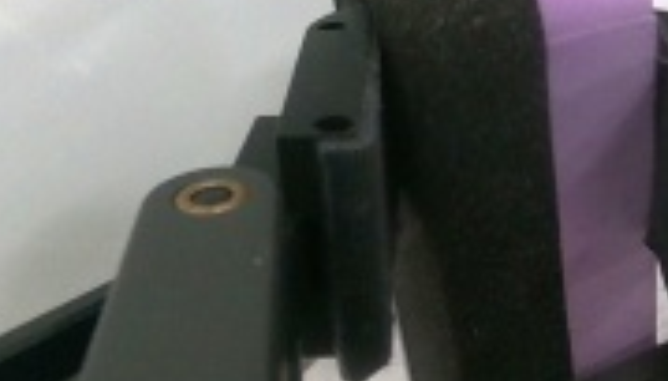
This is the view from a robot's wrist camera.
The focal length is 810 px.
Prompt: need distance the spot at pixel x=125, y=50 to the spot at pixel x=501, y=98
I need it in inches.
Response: approx. 4.5 in

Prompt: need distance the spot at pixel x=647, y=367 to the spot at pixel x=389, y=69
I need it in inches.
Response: approx. 1.9 in

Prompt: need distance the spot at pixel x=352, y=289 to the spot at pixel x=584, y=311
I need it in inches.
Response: approx. 1.3 in

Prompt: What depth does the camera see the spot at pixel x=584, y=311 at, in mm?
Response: approx. 96 mm

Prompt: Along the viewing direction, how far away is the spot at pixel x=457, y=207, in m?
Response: approx. 0.093 m

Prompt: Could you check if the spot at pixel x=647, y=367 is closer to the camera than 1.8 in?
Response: nope

